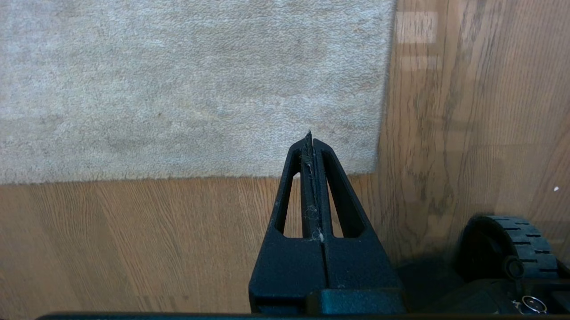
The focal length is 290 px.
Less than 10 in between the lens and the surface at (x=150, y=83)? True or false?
false
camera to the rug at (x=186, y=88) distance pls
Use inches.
16.9
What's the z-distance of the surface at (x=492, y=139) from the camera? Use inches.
18.0
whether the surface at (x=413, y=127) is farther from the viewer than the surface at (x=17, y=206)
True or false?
false
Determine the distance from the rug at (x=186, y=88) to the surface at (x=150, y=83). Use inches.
2.2
